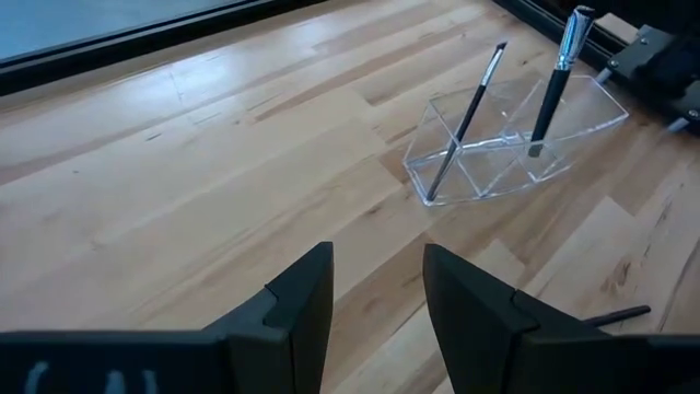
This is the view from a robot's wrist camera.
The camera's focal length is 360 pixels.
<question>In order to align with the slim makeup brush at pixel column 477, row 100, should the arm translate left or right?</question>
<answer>right</answer>
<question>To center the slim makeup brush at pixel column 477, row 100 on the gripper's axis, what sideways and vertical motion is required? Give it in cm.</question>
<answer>right 9.4 centimeters, up 3.3 centimeters</answer>
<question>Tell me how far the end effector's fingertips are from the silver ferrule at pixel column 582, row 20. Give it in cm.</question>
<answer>24.9 centimeters</answer>
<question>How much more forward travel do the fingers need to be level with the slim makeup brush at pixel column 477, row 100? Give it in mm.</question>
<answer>212 millimeters</answer>
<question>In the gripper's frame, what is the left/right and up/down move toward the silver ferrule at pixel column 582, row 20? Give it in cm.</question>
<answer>right 15.0 centimeters, up 9.0 centimeters</answer>
